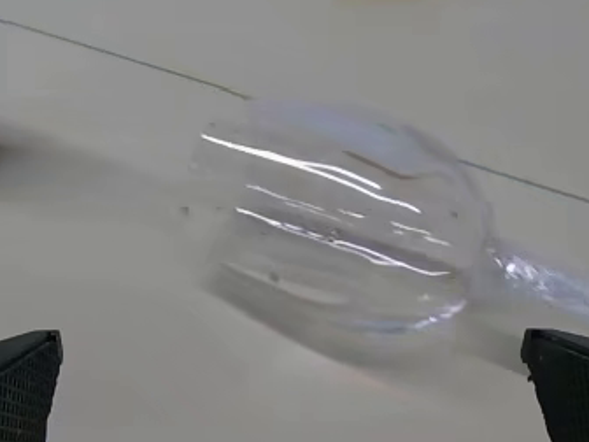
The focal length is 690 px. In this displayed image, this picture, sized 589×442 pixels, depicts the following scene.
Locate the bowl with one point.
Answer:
[346,225]

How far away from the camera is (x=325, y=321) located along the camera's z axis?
0.244 meters

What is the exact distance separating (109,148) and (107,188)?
0.133 feet

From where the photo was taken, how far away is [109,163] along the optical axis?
0.347 metres

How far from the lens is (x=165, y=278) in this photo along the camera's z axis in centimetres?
26.7

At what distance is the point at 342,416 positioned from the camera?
212mm

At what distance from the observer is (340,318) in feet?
0.802

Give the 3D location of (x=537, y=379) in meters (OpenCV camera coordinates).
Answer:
(0.035, 0.023, 0.102)

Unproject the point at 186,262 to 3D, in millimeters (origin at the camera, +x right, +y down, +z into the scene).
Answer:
(-44, 17, 275)

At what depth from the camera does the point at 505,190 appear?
1.060ft

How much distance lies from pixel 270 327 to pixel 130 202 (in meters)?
0.108

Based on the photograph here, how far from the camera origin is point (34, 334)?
95mm

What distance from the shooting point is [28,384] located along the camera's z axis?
3.36 inches

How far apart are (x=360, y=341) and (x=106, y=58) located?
0.318m

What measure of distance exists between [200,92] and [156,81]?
1.38 inches
